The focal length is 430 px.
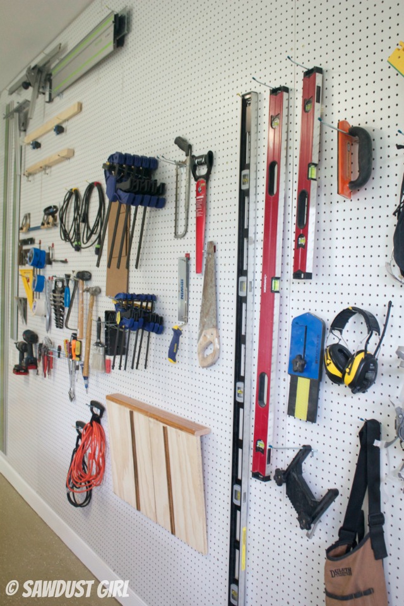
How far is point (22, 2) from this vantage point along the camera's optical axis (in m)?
2.59

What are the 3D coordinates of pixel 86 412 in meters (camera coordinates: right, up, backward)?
(-0.72, -0.68, -2.66)

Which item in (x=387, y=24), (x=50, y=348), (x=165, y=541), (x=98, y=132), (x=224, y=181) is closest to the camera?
(x=387, y=24)

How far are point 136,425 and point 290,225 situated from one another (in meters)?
1.20

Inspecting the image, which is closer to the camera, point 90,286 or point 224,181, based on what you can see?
point 224,181

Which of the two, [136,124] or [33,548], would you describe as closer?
[136,124]

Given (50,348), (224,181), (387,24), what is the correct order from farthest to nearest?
1. (50,348)
2. (224,181)
3. (387,24)

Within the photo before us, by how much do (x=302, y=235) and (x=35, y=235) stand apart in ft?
8.79

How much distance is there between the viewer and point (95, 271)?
8.42 ft

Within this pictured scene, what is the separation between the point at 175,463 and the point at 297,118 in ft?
4.63

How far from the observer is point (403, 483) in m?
1.12

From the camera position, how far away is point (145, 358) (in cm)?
212

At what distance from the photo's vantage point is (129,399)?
2.22m

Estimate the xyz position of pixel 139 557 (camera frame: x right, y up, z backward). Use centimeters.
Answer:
(-32, -129, -217)

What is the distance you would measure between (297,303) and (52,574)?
2.35m

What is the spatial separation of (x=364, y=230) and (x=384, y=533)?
0.83 meters

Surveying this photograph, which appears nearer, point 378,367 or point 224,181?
point 378,367

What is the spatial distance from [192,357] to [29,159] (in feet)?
8.66

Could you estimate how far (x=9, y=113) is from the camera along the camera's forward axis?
3783 mm

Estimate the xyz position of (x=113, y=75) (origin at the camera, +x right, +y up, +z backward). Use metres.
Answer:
(-0.49, 1.27, -2.39)

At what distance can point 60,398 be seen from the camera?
2973mm

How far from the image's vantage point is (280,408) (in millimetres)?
1453

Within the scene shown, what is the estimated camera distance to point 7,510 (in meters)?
3.38
